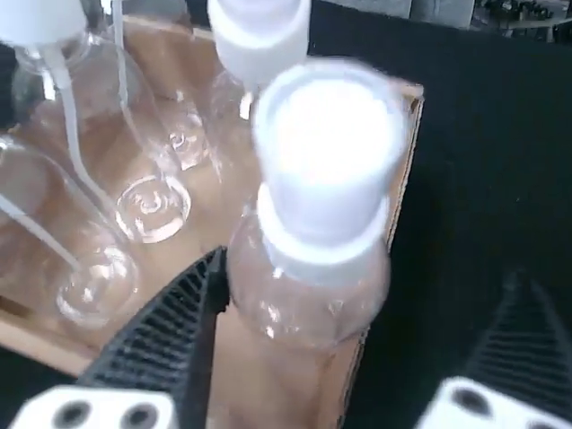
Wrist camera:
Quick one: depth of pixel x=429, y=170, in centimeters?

20.4 centimeters

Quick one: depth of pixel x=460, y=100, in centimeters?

22.2 centimeters

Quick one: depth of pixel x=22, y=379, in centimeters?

17.0 centimeters

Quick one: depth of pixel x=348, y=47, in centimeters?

24.7 centimeters

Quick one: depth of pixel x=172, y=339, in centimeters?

9.5 centimeters

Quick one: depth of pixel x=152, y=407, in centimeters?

7.6 centimeters

